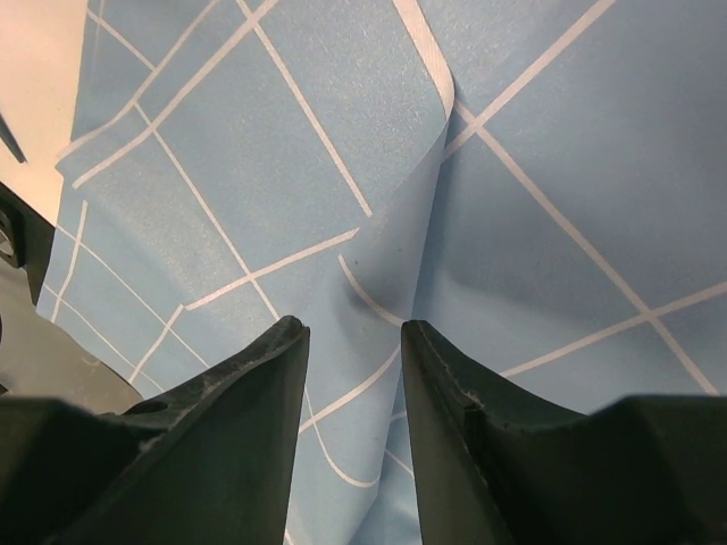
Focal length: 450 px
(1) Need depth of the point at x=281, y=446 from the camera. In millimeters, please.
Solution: Approximately 108mm
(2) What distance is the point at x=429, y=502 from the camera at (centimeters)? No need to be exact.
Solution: Approximately 10cm
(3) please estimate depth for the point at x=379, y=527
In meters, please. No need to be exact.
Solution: Approximately 0.29m
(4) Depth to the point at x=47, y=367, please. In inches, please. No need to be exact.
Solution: Approximately 19in
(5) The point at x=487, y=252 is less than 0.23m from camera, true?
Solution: Yes
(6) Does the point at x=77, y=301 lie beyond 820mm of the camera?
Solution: No
